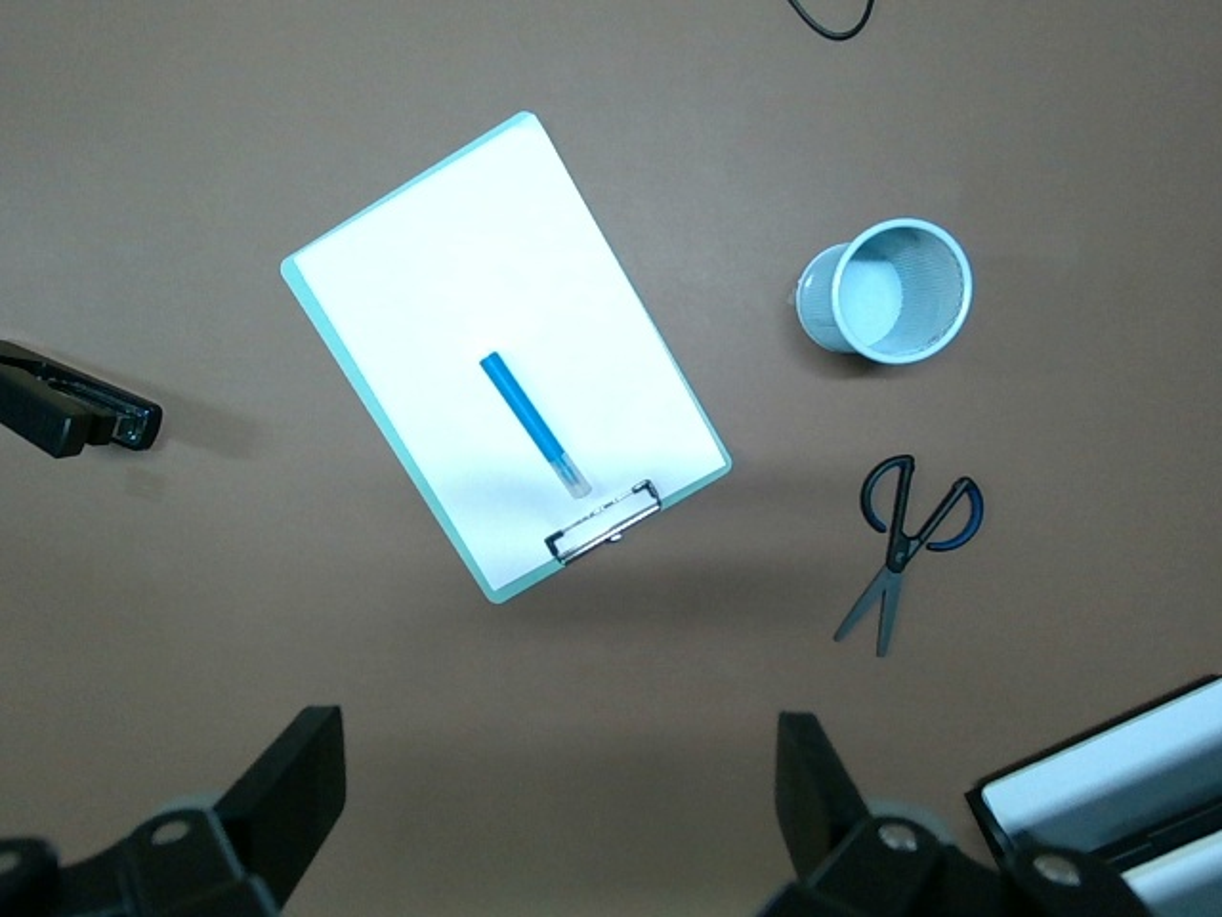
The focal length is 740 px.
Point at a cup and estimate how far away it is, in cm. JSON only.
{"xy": [884, 297], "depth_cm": 55.1}
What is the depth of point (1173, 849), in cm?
48.8
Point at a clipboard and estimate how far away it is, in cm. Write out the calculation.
Position in the image: (482, 258)
Edge pixels: (403, 187), (619, 536)
Size in the image = √((619 − 403)² + (536 − 187)²) = 410 px
Actual size ≈ 30.9 cm
Depth = focal length × actual size / size in the image = 740 × 30.9 / 410 = 55.8 cm
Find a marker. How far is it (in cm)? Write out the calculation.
Position in the image: (493, 363)
Edge pixels: (487, 356), (584, 495)
Size in the image = √((584 − 487)² + (495 − 356)²) = 169 px
Actual size ≈ 12.9 cm
Depth = focal length × actual size / size in the image = 740 × 12.9 / 169 = 56.5 cm
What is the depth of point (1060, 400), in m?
0.571
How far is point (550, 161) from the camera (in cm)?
54.4
